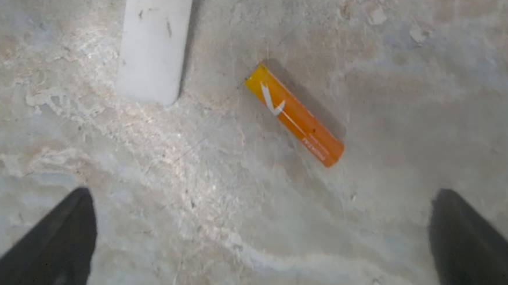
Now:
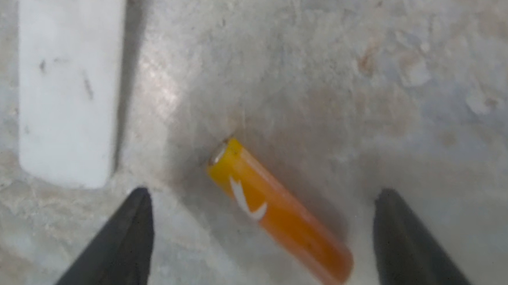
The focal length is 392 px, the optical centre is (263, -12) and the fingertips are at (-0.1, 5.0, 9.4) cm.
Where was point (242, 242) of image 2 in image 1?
[267, 146]
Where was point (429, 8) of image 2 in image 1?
out of view
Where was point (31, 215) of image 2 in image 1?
[115, 135]
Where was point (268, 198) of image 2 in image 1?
[285, 98]
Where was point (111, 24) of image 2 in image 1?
out of view
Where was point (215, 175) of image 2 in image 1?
[250, 86]
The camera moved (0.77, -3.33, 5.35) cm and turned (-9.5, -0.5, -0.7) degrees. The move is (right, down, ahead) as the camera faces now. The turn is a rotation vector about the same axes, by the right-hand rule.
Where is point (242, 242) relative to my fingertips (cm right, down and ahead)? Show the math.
Same point in image 1: (267, 146)
Lens distortion: small
Corrected for the turn = (267, 146) rotated by (9.5, 0.5, 0.7) degrees = (269, 75)
Disparity in y = 75 - 242 = -167 px
Pixels from centre = 75 - (-12) = 87 px
Depth = (focal length · move down - pixels from centre · move ahead) / disparity = (392 · (-3.33) - 87 · 5.35) / (-167) = (-1305.36 - 465.45) / (-167) = -1770.81 / (-167) = 10.6 cm
Right of the camera ≈ -0.6 cm
Down from the camera ≈ 6.4 cm
Offset = (right, down, depth) - fingertips = (-0.6, 6.4, 10.6) - (-0.1, 5.0, 9.4) = (-0.5, 1.4, 1.2) cm
Between the fingers? no
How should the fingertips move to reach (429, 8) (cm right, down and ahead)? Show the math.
Same point in image 1: out of view, so can't triangulate
Depth ≈ 9.0 cm
Right of the camera = (x - centre x) · depth / focal length = (429 - 263) · 9.0 / 392 = 3.8 cm
Down from the camera = (y - centre y) · depth / focal length = (8 - (-12)) · 9.0 / 392 = 0.5 cm
Offset = (right, down, depth) - fingertips = (3.8, 0.5, 9.0) - (-0.1, 5.0, 9.4) = (3.9, -4.5, -0.4) cm
Between the fingers? no
